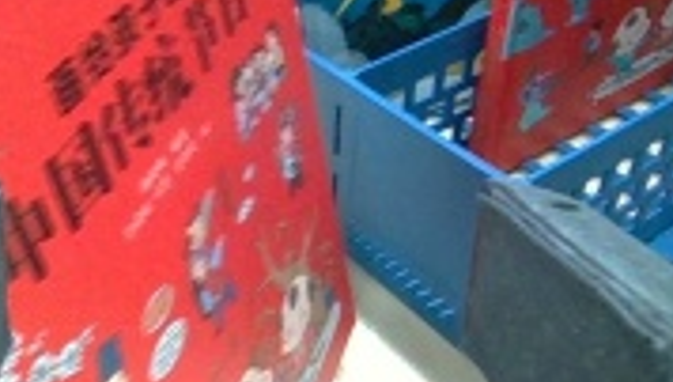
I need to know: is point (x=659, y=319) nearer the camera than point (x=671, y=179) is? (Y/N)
Y.
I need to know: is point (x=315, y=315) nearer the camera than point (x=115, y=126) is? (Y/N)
N.
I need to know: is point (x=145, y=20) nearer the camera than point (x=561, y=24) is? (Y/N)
Y.
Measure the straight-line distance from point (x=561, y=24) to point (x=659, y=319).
0.320 m.
